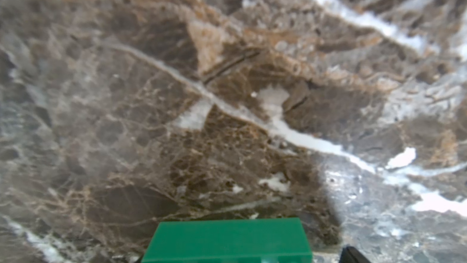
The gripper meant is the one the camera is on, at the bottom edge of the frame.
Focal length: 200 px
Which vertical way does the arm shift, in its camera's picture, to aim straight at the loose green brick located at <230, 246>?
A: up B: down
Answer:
A: up
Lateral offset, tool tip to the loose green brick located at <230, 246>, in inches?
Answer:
0.3 inches left
